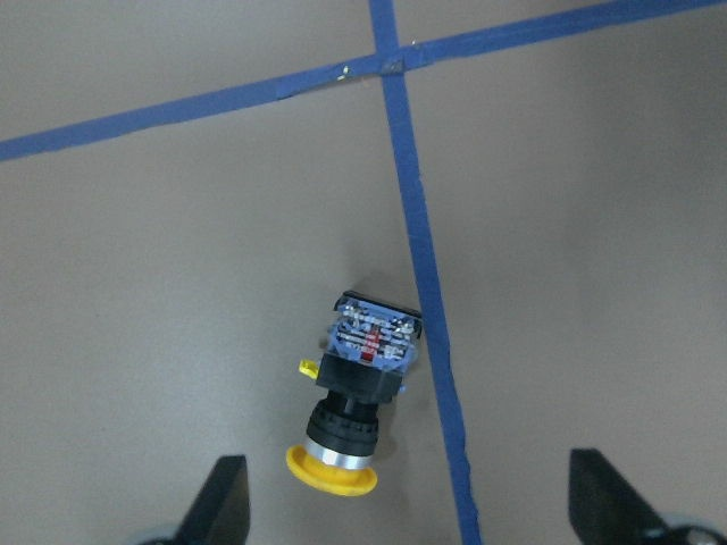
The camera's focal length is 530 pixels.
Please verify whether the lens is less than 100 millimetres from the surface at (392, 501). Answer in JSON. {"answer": false}
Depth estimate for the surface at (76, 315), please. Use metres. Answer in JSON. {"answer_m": 0.237}
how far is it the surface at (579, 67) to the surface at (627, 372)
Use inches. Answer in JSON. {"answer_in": 5.1}
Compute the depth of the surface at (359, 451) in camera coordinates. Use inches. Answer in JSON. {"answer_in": 8.0}
